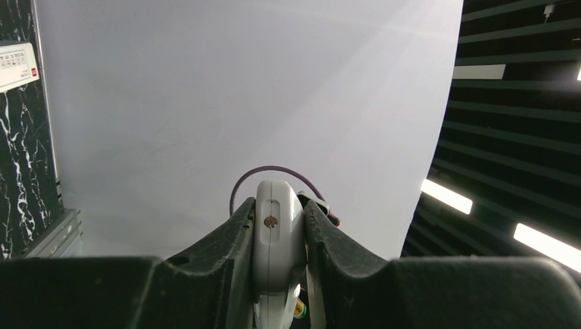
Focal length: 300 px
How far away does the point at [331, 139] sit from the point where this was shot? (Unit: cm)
Roughly 78.5 cm

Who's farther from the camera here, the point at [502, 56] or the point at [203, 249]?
The point at [502, 56]

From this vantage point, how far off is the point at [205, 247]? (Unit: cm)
Roughly 8.4 cm

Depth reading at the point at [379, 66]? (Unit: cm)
Roughly 75.2 cm

